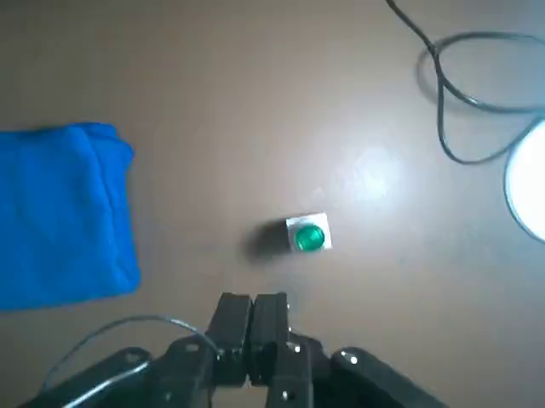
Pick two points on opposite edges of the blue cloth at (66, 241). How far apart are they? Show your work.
True size ≈ 17.4 cm
Endpoints: (60, 128), (70, 303)
Apparent size = sqrt((70 - 60)^2 + (303 - 128)^2) = 175 px
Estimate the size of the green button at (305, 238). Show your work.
True size ≈ 2.4 cm
Endpoints: (295, 238), (324, 238)
Apparent size = 324 - 295 = 29 px
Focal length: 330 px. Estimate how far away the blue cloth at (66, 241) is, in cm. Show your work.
Distance from the camera = focal length * true size / apparent size = 330 * 17.4 / 175 = 32.8 cm
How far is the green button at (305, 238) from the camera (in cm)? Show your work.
Distance from the camera = focal length * true size / apparent size = 330 * 2.4 / 29 = 27.3 cm
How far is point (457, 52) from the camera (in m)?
0.326
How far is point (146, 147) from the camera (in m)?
0.341
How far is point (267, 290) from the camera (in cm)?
34.4
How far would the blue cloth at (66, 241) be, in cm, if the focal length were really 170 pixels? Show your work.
Distance from the camera = focal length * true size / apparent size = 170 * 17.4 / 175 = 16.9 cm
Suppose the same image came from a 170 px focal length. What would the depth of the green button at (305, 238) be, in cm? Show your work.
Distance from the camera = focal length * true size / apparent size = 170 * 2.4 / 29 = 14.1 cm
